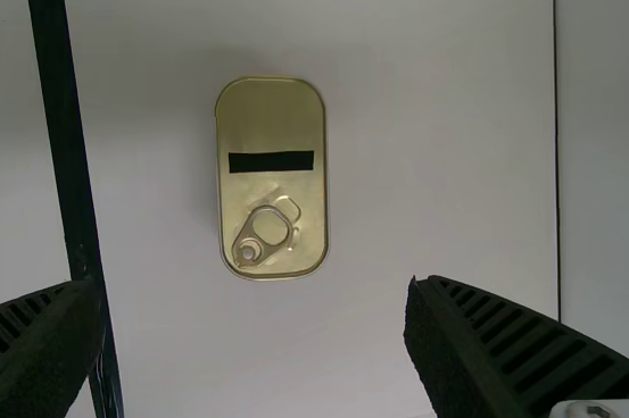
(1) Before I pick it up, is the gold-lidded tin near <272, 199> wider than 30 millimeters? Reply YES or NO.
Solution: YES.
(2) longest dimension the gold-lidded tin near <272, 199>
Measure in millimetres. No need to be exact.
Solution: 100 millimeters.
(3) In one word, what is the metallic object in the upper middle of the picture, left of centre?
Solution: Tin
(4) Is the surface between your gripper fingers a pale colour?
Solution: Yes, it is
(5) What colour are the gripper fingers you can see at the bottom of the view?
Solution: Black
